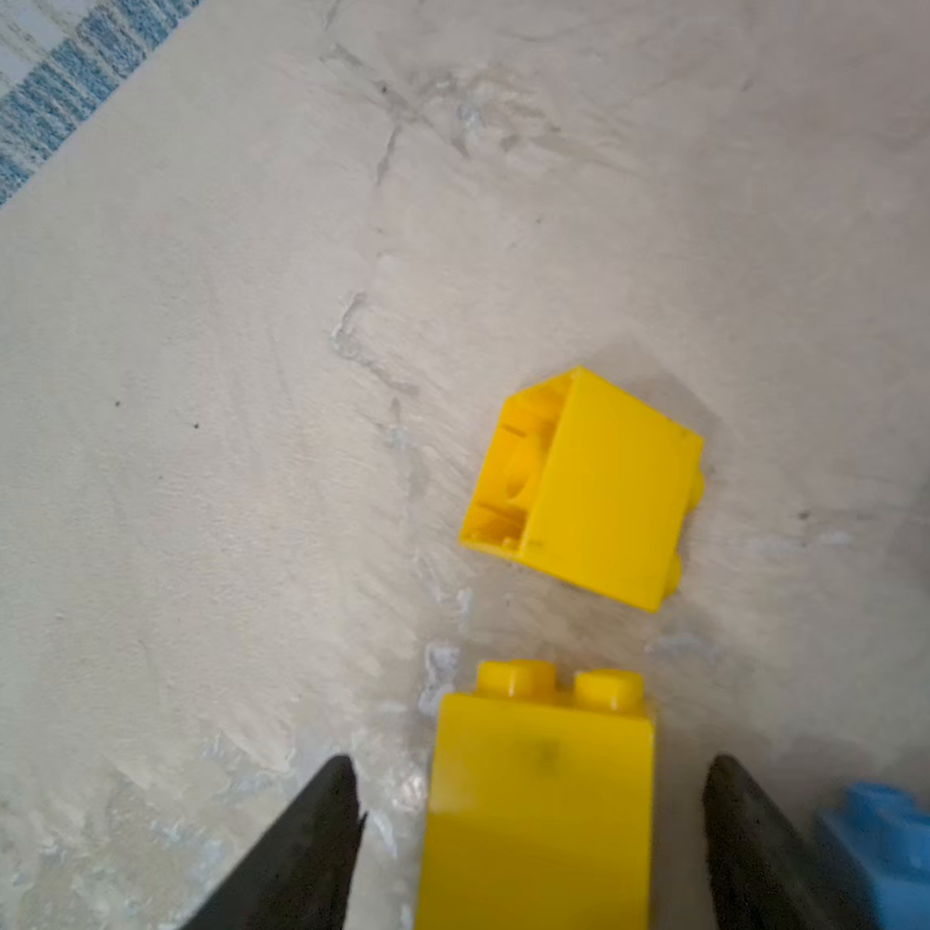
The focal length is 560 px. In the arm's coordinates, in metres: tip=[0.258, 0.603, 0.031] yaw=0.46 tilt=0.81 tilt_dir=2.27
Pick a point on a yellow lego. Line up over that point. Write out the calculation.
Yellow lego: pixel (539, 838)
Where the gripper would land: (535, 805)
Error right in the image ≈ 0.005 m
Error up in the image ≈ 0.000 m
Image right, in the arm's axes = (cos(yaw), sin(yaw)) = (cos(0.46), sin(0.46)) = (0.896, 0.444)
Image up, in the arm's axes = (-sin(yaw), cos(yaw)) = (-0.444, 0.896)
Move = error right × image right + error up × image up = 0.005 × (0.896, 0.444) + 0.000 × (-0.444, 0.896) = (0.004, 0.002) m
New position = tip + move = (0.258, 0.603) + (0.004, 0.002) = (0.262, 0.605) m
Distance to move = √(0.004² + 0.002²) = 0.004 m
Lined up to begin with (within 0.02 m)? 0.004 < 0.02, so yes
